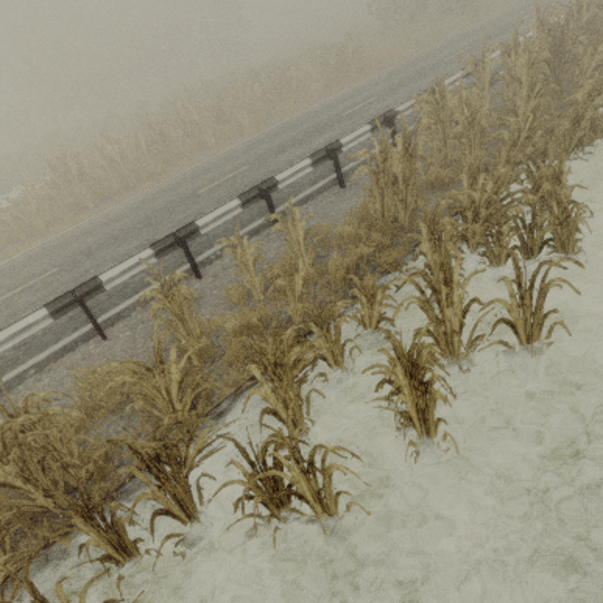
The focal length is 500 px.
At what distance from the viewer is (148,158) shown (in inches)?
752

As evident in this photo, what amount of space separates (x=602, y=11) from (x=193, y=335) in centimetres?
1336

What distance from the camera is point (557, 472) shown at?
15.6 ft

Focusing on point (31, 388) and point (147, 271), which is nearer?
point (31, 388)

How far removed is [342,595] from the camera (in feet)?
14.3

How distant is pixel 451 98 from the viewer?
33.6 feet

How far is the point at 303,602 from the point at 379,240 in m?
5.50

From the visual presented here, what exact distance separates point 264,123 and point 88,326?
48.6 ft

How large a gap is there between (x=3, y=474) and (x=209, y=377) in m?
2.44

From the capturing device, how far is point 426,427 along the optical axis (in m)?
4.91

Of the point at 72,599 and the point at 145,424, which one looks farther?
the point at 145,424

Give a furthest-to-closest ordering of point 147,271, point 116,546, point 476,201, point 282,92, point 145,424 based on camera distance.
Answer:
1. point 282,92
2. point 147,271
3. point 476,201
4. point 145,424
5. point 116,546

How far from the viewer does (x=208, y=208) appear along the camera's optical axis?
12197 mm

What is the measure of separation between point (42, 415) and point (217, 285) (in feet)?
15.4

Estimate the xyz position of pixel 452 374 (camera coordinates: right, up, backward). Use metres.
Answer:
(1.82, -0.90, -5.95)

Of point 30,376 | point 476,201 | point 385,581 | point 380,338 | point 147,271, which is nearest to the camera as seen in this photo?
point 385,581

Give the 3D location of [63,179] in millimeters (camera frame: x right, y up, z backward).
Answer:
(-8163, 4105, -17474)

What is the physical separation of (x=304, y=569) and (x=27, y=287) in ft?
30.4

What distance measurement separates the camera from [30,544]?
5145mm

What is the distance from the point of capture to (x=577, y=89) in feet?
37.8

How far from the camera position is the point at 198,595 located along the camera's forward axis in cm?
478
